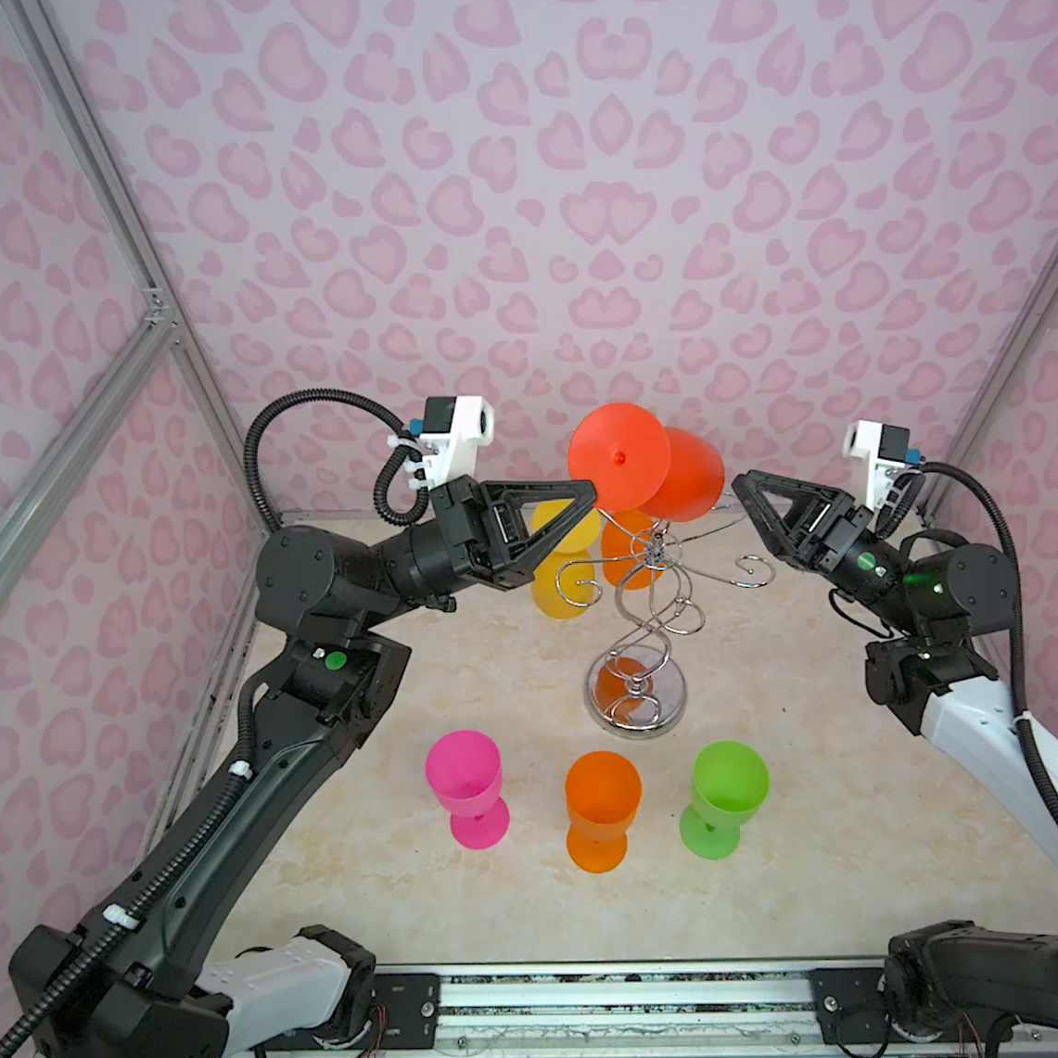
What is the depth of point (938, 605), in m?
0.541
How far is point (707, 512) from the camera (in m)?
0.620
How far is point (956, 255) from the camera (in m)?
0.926
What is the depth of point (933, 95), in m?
0.787
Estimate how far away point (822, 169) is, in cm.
84.8
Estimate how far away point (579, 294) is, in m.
0.967
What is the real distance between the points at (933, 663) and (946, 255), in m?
0.634
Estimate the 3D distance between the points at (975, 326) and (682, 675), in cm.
65.7
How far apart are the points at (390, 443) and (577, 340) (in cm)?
57.3
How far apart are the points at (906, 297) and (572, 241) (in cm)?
47.3
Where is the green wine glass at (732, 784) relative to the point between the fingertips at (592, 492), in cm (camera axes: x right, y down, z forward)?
17.5, 30.4, 31.5
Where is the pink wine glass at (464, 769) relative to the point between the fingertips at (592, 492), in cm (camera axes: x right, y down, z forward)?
-13.5, 28.2, 30.0
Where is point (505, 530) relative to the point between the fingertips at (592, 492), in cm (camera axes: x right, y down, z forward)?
-6.2, 2.7, -0.2
